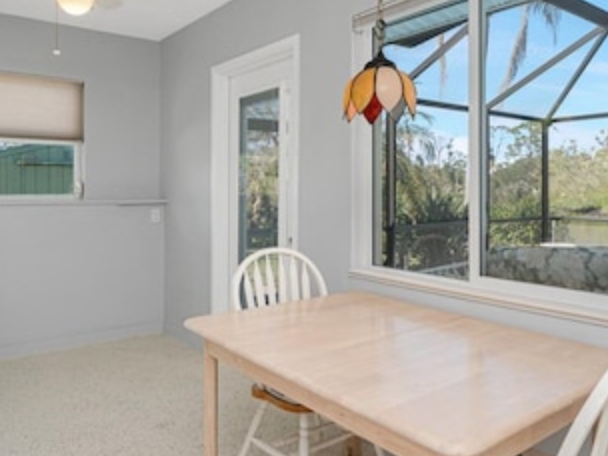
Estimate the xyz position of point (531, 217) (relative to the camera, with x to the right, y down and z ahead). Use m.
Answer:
(0.90, -0.05, 2.06)

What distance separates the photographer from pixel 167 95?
14.7 ft

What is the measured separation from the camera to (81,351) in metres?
4.19

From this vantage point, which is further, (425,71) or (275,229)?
(275,229)

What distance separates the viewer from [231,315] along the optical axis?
210 centimetres

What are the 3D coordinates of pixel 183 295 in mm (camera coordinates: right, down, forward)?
(-992, 535, 4391)

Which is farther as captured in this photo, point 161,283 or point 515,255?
point 161,283

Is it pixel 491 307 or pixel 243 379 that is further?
pixel 243 379

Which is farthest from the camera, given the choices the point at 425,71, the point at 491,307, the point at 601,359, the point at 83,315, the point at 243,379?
the point at 83,315

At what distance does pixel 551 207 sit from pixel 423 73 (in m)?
0.91

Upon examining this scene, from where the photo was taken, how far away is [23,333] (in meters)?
4.07

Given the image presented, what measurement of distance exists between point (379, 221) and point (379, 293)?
0.38m

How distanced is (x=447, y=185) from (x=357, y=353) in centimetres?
108

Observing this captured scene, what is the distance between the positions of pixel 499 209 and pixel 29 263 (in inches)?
138

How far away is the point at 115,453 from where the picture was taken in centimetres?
260

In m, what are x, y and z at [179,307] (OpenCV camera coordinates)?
(-1.04, 0.64, 4.46)

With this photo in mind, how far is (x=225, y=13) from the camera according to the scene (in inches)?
145

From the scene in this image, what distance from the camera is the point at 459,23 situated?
7.45 feet

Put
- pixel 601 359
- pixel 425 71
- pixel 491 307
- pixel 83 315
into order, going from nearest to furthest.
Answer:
pixel 601 359, pixel 491 307, pixel 425 71, pixel 83 315

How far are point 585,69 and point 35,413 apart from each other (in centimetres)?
325

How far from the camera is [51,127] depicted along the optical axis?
13.7 ft

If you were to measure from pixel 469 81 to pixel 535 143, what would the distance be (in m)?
0.40

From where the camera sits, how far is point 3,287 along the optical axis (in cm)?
398
